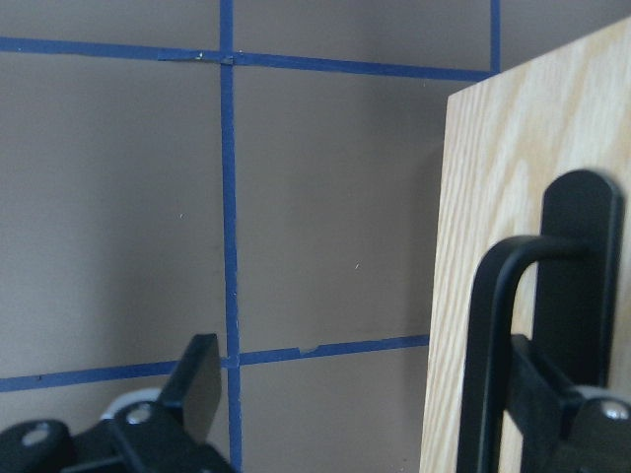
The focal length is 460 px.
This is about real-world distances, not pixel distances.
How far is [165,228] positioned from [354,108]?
179mm

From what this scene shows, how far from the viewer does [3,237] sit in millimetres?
322

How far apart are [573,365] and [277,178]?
261 mm

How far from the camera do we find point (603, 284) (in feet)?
0.490

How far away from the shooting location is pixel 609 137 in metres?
0.169

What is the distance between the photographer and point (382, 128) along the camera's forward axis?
0.390 m

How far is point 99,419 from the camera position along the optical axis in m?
0.346

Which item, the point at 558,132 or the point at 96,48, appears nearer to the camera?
the point at 558,132

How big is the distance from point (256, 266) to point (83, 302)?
0.424ft

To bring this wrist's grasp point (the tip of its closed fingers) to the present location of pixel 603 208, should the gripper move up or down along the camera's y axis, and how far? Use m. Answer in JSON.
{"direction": "up", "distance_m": 0.048}

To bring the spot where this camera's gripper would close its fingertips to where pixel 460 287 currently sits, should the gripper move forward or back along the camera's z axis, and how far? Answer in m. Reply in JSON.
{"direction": "forward", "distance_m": 0.102}

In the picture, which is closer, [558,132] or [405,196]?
[558,132]

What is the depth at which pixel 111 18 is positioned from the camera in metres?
0.331

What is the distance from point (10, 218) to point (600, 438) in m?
0.363

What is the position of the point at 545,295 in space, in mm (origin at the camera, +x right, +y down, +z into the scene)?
(82, 22, 171)

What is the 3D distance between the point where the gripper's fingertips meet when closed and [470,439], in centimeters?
4.5

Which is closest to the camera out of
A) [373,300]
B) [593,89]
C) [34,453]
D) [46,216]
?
[34,453]

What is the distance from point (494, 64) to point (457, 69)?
1.48 inches

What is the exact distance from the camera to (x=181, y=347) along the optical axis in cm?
35.9

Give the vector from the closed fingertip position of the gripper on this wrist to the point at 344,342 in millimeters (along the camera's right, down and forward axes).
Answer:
(6, 53, 235)

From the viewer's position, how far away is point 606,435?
0.093 meters

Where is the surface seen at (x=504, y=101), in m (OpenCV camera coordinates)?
(0.092, -0.068, 0.235)

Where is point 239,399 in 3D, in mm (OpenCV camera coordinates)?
(-68, 133, 373)

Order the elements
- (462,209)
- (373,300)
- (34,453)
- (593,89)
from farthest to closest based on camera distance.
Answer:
(373,300), (462,209), (593,89), (34,453)

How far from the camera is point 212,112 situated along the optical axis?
13.91 inches

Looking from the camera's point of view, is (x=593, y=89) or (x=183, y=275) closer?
(x=593, y=89)

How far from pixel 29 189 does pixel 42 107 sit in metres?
0.058
